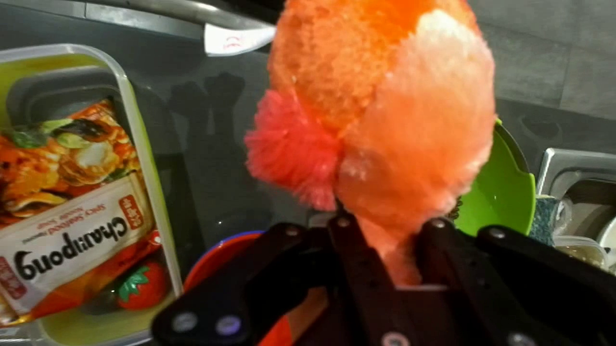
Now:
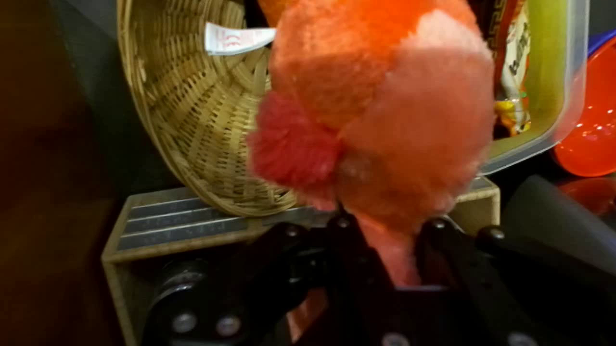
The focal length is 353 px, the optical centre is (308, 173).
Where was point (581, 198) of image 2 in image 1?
out of view
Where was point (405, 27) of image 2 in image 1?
moved
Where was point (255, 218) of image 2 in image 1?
out of view
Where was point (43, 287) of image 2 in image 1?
out of view
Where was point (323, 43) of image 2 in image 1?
moved
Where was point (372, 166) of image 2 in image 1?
moved
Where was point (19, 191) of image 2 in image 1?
out of view
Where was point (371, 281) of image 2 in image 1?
on the gripper
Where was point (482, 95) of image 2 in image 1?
moved
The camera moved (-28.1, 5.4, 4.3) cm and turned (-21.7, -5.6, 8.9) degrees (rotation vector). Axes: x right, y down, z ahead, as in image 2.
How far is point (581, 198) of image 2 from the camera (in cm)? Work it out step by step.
In image 1: out of view, so can't triangulate
Estimated depth ≈ 31.6 cm
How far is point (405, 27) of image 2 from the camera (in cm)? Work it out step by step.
In image 1: it moved, so can't triangulate
Estimated depth ≈ 10.5 cm
